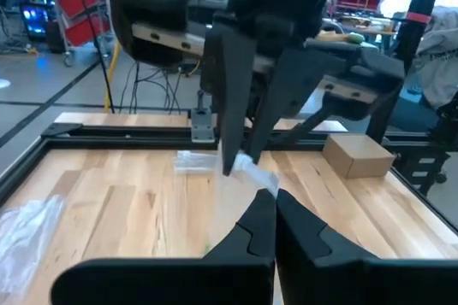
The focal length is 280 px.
The real-world width of the cardboard box at pixel (358, 158) is close to 144 millimetres.
The distance between the lens and the cardboard box at pixel (358, 158) is 564 millimetres.
